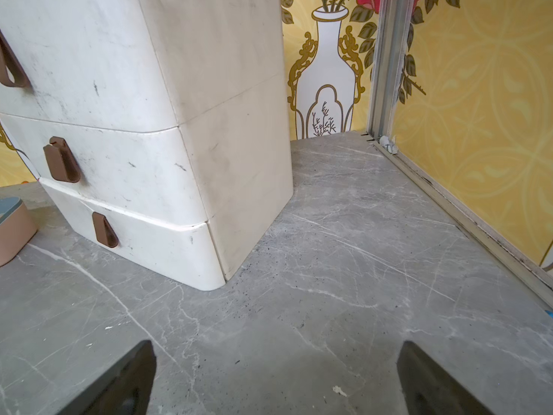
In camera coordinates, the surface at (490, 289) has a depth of 25 centimeters.
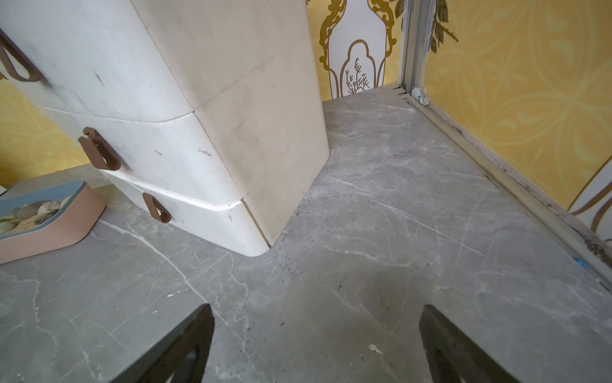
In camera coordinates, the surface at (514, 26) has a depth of 24 centimeters.
